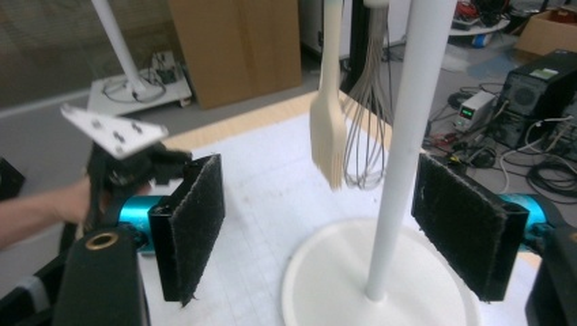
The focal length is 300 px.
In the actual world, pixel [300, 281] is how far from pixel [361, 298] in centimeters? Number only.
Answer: 7.0
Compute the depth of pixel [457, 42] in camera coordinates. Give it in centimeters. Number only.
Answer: 244.8
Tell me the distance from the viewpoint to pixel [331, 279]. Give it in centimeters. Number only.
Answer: 34.4
